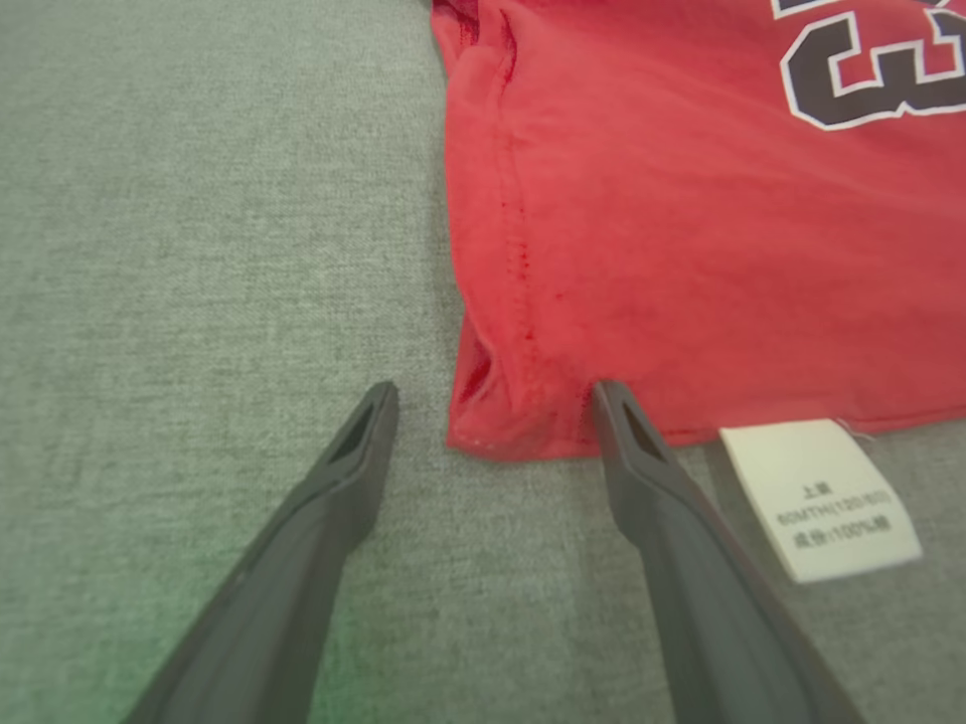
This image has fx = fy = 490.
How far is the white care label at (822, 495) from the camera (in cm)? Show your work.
Physical size ≈ 3.3 cm
Endpoints: (785, 423), (862, 572)
Size in the image = √((862 - 785)² + (572 - 423)²) = 168 px
Distance = focal length · physical size / size in the image = 490 · 3.3 / 168 = 9.6 cm
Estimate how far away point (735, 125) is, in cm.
16.8
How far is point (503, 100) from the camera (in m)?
0.151
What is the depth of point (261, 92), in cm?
15.6
